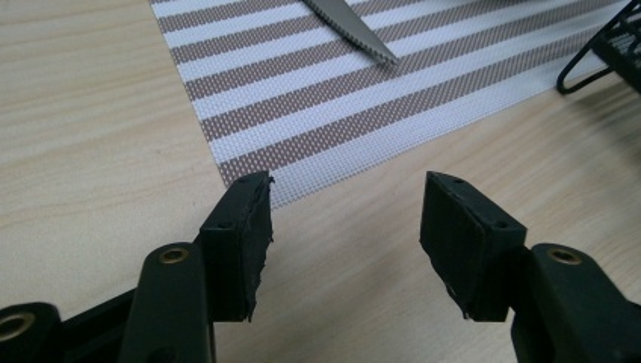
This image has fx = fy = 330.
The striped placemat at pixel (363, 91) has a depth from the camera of 15.5 centimetres.
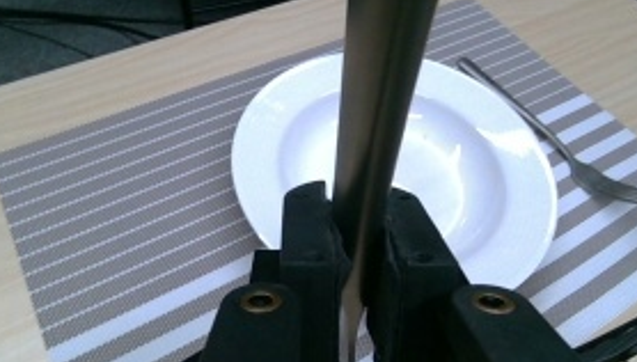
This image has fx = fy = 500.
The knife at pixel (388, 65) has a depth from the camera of 6.5 centimetres.
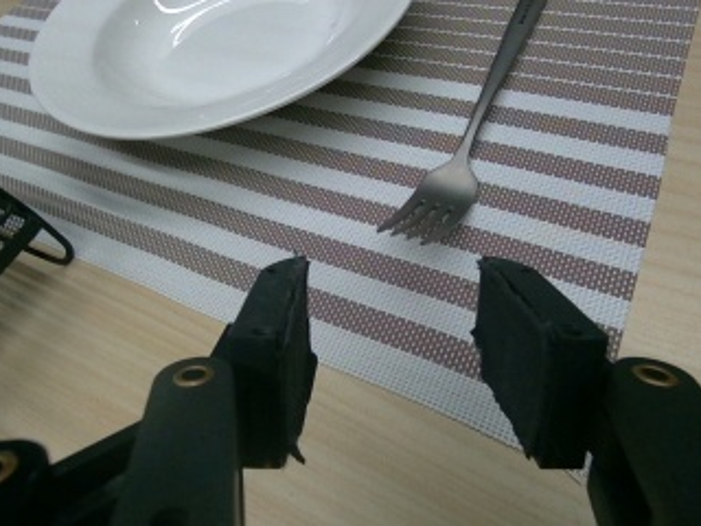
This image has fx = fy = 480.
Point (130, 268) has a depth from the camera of 20.7 centimetres.
